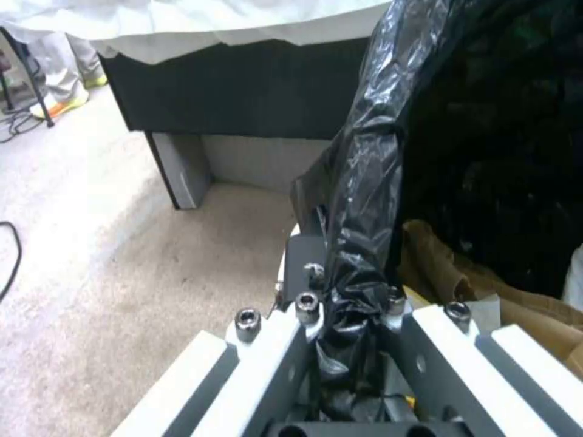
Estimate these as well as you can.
The depth of point column 127, row 307 is 59 centimeters.
From the lens, point column 228, row 97 is about 51 centimeters away.
The 3D distance between point column 146, row 382 and point column 92, row 204 comes to 59 centimeters.
Comparing point column 316, row 71 and point column 204, row 161, the more distant object is point column 204, row 161.
The camera's distance to point column 92, row 204 comes out to 89 centimeters.
Along the camera's viewing axis, point column 146, row 382 is 48 centimeters out.
Point column 87, row 404 lies at roughly 47 centimeters from the camera.
From point column 87, row 404 to point column 316, row 71 it is 52 centimeters.
